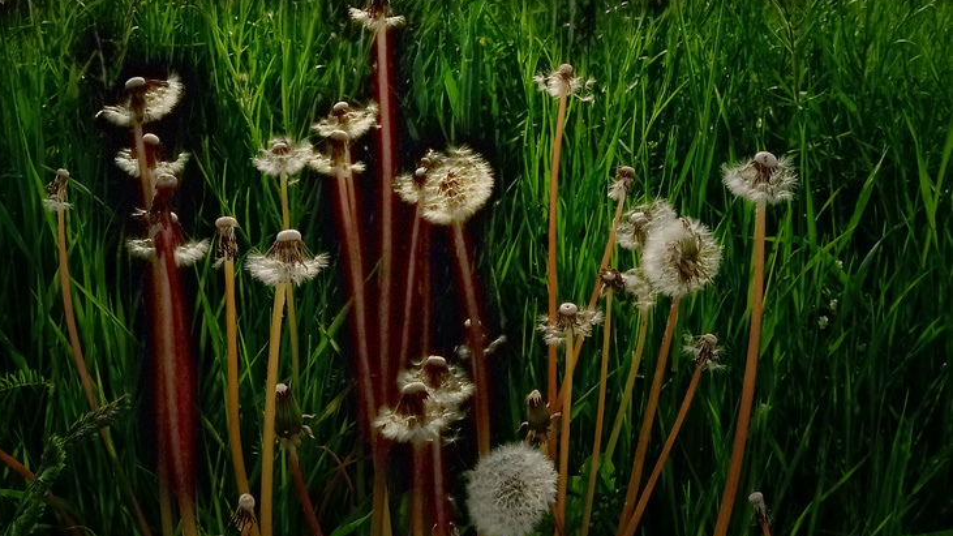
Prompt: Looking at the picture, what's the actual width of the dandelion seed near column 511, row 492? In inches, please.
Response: About 1.6 in, judging by the image.

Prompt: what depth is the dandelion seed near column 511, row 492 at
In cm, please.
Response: About 59.3 cm from the camera.

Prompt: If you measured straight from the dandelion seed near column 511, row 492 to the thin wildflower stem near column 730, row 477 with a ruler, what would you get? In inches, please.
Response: Looks like 4.3 in.

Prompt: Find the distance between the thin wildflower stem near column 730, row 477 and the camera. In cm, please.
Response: Its depth is about 64.1 cm.

